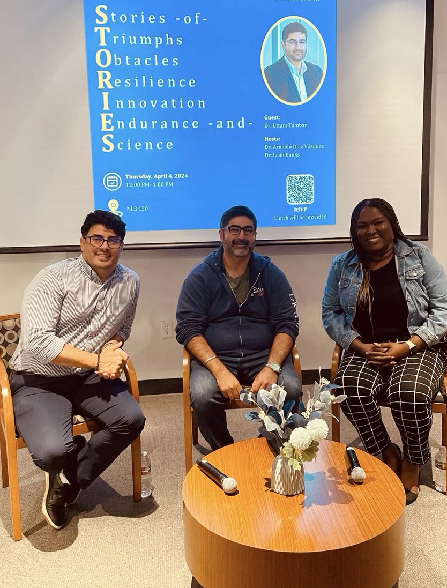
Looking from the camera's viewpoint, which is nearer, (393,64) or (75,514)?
(75,514)

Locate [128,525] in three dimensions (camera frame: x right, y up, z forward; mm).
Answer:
(-391, -955, 2253)

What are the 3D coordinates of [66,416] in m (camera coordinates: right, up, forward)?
(-0.63, -0.49, 2.20)

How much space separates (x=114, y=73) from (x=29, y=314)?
1678 mm

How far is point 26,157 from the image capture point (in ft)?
10.5

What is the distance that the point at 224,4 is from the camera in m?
3.19

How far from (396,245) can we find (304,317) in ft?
3.88

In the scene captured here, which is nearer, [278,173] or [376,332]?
[376,332]

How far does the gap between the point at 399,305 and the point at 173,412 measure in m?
1.57

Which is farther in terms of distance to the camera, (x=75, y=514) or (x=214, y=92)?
(x=214, y=92)

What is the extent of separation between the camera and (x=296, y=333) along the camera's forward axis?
2700 mm

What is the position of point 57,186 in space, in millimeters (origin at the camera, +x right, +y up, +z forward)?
(-1003, 649, 3264)

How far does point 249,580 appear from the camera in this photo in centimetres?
151

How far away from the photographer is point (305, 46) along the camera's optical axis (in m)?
3.29

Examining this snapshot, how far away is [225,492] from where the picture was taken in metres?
1.76

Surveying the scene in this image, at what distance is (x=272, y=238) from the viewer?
3476mm

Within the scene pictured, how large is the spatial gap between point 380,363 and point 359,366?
96 millimetres

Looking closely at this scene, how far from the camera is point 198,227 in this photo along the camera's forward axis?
11.2ft

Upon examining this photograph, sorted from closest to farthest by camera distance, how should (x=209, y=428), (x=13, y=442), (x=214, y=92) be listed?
1. (x=13, y=442)
2. (x=209, y=428)
3. (x=214, y=92)

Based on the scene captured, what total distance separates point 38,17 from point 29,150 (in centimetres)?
74

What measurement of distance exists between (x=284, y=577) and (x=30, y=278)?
252cm

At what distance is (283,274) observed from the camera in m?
2.76

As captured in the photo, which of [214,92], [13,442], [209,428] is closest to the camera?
[13,442]
